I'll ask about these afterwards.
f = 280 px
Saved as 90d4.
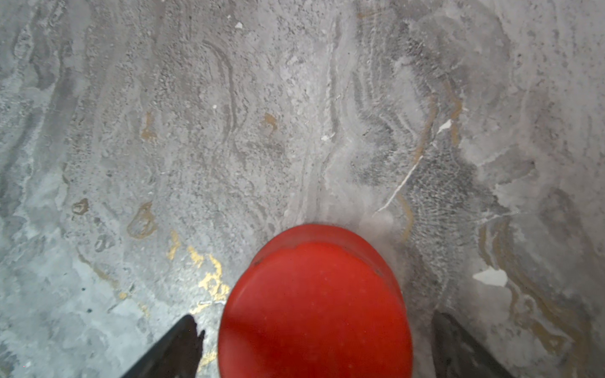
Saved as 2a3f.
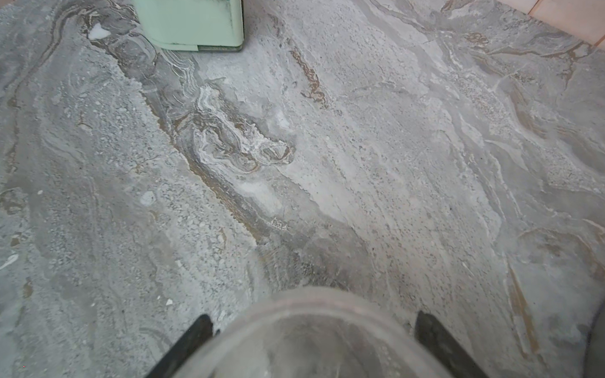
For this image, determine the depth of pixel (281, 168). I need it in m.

0.219

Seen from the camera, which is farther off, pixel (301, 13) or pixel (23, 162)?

pixel (301, 13)

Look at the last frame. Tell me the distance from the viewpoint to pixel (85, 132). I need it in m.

0.233

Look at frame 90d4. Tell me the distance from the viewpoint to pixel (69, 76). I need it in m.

0.155

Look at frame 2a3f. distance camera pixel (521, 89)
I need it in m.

0.249

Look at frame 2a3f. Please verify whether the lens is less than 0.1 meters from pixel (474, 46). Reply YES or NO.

NO.

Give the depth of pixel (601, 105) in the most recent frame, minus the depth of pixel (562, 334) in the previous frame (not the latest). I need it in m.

0.134

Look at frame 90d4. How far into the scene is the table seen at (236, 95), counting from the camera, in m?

0.139

